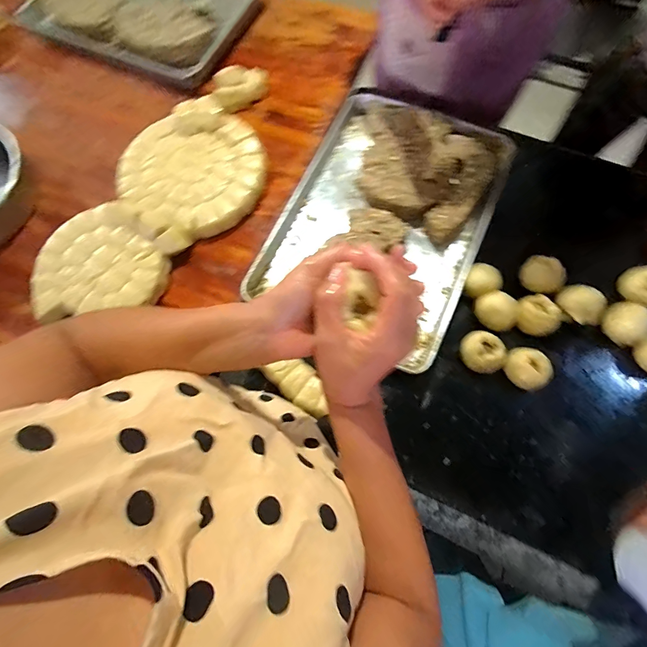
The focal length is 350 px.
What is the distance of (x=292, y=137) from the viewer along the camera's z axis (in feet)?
2.768

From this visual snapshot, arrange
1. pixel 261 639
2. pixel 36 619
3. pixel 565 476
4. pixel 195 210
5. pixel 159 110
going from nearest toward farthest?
pixel 36 619 → pixel 261 639 → pixel 565 476 → pixel 195 210 → pixel 159 110

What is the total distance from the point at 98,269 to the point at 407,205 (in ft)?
2.188

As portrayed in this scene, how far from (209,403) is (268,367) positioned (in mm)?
360

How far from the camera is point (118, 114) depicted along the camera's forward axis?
0.891m

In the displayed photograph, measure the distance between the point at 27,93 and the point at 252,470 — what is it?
1.355 m

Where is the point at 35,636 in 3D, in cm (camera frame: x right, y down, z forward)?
(-12.9, 14.1, 15.5)

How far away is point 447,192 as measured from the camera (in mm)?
759

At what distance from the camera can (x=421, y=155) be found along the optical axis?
774 mm

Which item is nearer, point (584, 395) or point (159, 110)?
point (584, 395)

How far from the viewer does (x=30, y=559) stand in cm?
16.8

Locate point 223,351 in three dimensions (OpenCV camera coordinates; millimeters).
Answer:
(-89, 25, 307)

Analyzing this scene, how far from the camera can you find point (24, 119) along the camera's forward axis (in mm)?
1041

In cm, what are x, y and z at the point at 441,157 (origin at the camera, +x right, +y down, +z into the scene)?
(26.3, -37.0, 76.8)

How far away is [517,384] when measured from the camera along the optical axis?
0.641 meters

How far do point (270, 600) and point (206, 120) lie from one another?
35.69 inches

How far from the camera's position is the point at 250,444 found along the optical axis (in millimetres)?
285

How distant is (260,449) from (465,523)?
0.516 meters

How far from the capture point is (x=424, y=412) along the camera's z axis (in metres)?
0.663

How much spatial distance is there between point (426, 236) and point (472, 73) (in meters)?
0.392

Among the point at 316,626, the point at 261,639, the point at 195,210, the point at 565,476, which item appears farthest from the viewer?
the point at 195,210

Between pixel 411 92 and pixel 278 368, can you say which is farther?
pixel 411 92

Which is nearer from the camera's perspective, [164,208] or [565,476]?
[565,476]
